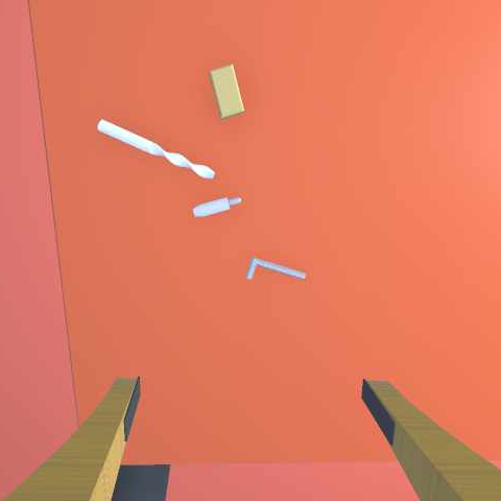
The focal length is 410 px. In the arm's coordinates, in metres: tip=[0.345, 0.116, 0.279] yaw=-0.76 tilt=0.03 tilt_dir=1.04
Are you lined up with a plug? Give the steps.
Plug: at (215, 207)
Where the gripper would land: (226, 245)
Gap right in the image ~ -0.010 m
Gap up in the image ~ 0.037 m
Image right, in the arm's axes = (cos(yaw), sin(yaw)) = (cos(-0.76), sin(-0.76)) = (0.725, -0.689)
Image up, in the arm's axes = (-sin(yaw), cos(yaw)) = (0.689, 0.725)
Move = gap right * image right + gap up * image up = -0.010 * (0.725, -0.689) + 0.037 * (0.689, 0.725) = (0.018, 0.034) m
Target = tip + move = (0.345, 0.116) + (0.018, 0.034) = (0.363, 0.150) m
Distance to move = sqrt(0.018**2 + 0.034**2) = 0.038 m
Lined up (within 0.02 m)? 0.038 >= 0.02, so no
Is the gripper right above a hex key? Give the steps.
Hex key: at (271, 267)
Where the gripper would land: (226, 245)
Gap right in the image ~ 0.042 m
Gap up in the image ~ -0.019 m
Image right, in the arm's axes = (cos(yaw), sin(yaw)) = (cos(-0.76), sin(-0.76)) = (0.725, -0.689)
Image up, in the arm's axes = (-sin(yaw), cos(yaw)) = (0.689, 0.725)
Move = gap right * image right + gap up * image up = 0.042 * (0.725, -0.689) + (-0.019) * (0.689, 0.725) = (0.017, -0.043) m
Target = tip + move = (0.345, 0.116) + (0.017, -0.043) = (0.362, 0.073) m
Distance to move = sqrt(0.017**2 + (-0.043)**2) = 0.046 m
Lined up (within 0.02 m)? 0.046 >= 0.02, so no
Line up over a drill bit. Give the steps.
Drill bit: at (151, 148)
Where the gripper would land: (226, 245)
Gap right in the image ~ -0.066 m
Gap up in the image ~ 0.089 m
Image right, in the arm's axes = (cos(yaw), sin(yaw)) = (cos(-0.76), sin(-0.76)) = (0.725, -0.689)
Image up, in the arm's axes = (-sin(yaw), cos(yaw)) = (0.689, 0.725)
Move = gap right * image right + gap up * image up = -0.066 * (0.725, -0.689) + 0.089 * (0.689, 0.725) = (0.013, 0.110) m
Target = tip + move = (0.345, 0.116) + (0.013, 0.110) = (0.358, 0.226) m
Distance to move = sqrt(0.013**2 + 0.110**2) = 0.111 m
Lined up to begin with (within 0.02 m)? 0.111 >= 0.02, so no
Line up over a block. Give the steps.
Block: at (227, 92)
Where the gripper would land: (226, 245)
Gap right in the image ~ -0.002 m
Gap up in the image ~ 0.132 m
Image right, in the arm's axes = (cos(yaw), sin(yaw)) = (cos(-0.76), sin(-0.76)) = (0.725, -0.689)
Image up, in the arm's axes = (-sin(yaw), cos(yaw)) = (0.689, 0.725)
Move = gap right * image right + gap up * image up = -0.002 * (0.725, -0.689) + 0.132 * (0.689, 0.725) = (0.089, 0.097) m
Target = tip + move = (0.345, 0.116) + (0.089, 0.097) = (0.434, 0.213) m
Distance to move = sqrt(0.089**2 + 0.097**2) = 0.132 m
Lined up to begin with (within 0.02 m)? 0.132 >= 0.02, so no
